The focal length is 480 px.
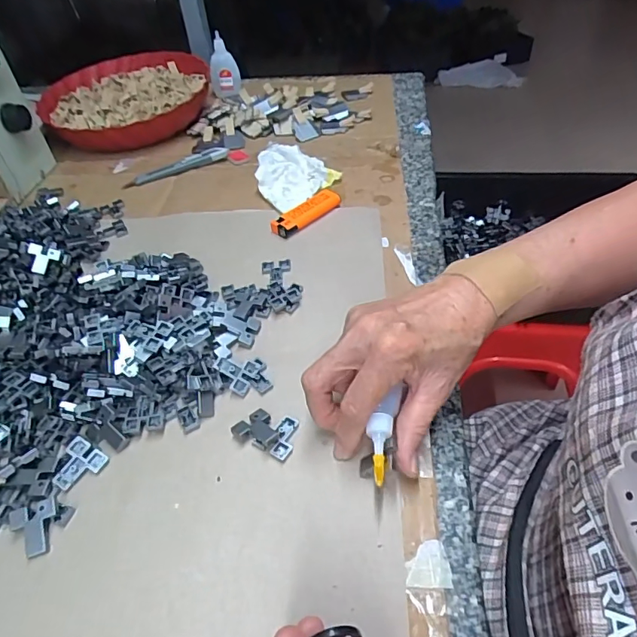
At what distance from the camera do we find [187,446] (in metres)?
0.33

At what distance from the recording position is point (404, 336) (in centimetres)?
28.4

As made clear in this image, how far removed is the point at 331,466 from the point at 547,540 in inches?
5.20

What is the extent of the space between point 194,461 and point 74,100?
2.034 feet

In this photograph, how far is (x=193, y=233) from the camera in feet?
1.63

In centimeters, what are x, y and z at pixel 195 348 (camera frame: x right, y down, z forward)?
(-9.6, 2.3, 37.3)

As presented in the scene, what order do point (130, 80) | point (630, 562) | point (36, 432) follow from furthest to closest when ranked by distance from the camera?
point (130, 80) > point (36, 432) > point (630, 562)

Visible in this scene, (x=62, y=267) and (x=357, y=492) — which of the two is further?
(x=62, y=267)

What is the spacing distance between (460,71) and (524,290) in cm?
230.7

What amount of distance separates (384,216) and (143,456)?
1.059 feet

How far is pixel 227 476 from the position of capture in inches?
12.26

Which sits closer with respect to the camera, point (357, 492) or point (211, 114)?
point (357, 492)

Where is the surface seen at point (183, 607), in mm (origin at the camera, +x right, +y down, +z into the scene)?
(-73, 155, 257)

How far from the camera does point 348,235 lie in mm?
476

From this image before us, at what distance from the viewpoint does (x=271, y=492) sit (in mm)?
303

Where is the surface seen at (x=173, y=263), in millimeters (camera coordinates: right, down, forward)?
(-132, -50, 437)

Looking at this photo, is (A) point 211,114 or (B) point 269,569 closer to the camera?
(B) point 269,569

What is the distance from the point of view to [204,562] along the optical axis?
0.899ft

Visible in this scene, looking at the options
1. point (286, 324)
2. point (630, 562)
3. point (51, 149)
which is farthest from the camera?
point (51, 149)

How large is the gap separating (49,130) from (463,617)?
692 millimetres

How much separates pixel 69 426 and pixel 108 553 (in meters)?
0.10

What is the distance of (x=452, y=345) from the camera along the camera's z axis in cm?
29.6

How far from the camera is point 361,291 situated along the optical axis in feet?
1.40
